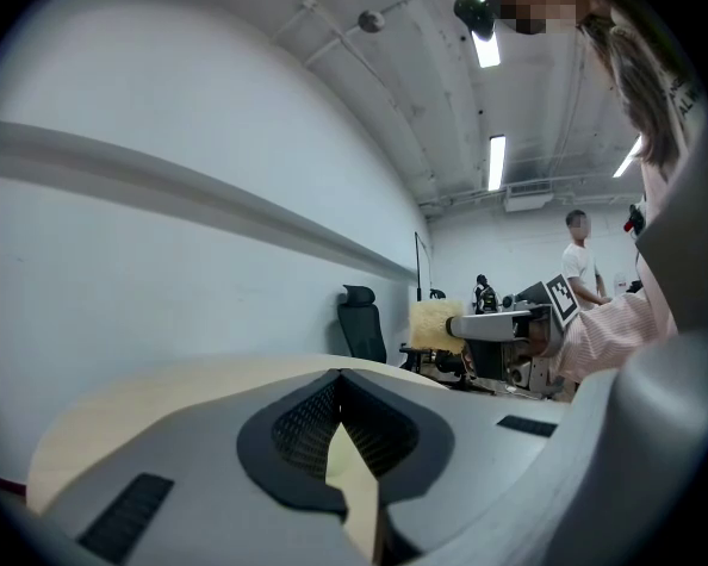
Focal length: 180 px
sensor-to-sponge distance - 0.21 metres
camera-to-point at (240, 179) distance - 0.61 metres
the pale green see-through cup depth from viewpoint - not found
